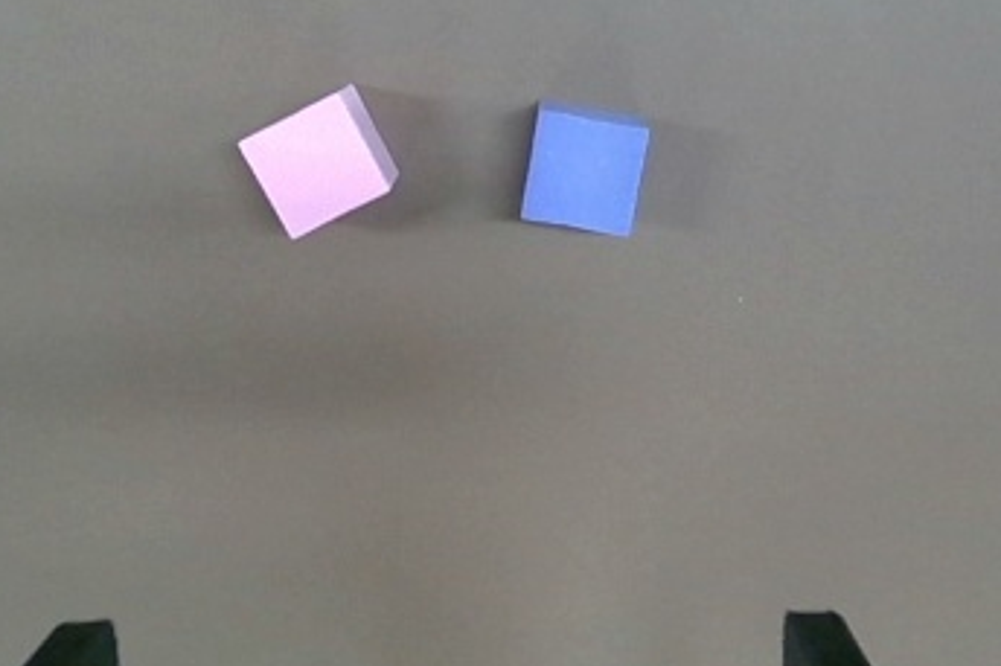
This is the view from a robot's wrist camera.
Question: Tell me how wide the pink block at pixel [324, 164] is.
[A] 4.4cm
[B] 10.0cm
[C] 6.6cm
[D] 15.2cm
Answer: C

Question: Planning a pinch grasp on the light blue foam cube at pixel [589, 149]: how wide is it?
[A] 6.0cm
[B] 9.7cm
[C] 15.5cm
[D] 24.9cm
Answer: A

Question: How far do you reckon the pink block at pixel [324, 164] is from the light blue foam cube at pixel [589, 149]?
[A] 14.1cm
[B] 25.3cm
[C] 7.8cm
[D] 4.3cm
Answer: A

